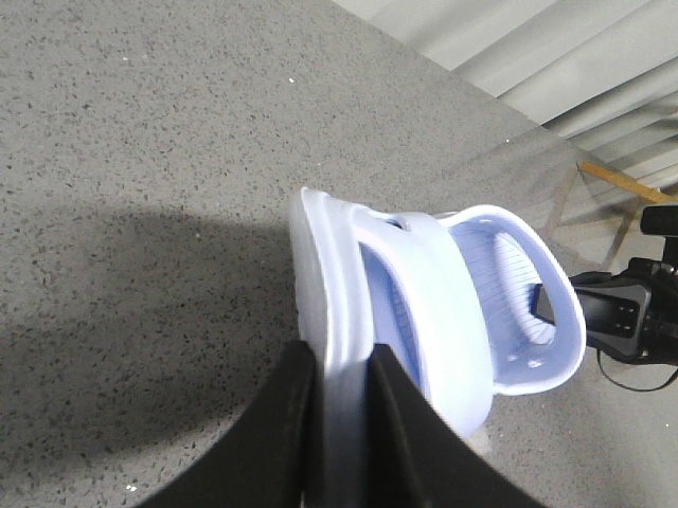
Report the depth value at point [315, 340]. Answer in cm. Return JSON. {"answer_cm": 10.6}
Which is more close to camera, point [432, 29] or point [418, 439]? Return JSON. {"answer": "point [418, 439]"}
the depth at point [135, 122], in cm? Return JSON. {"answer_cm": 27.8}
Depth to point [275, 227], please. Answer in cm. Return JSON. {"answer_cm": 32.8}
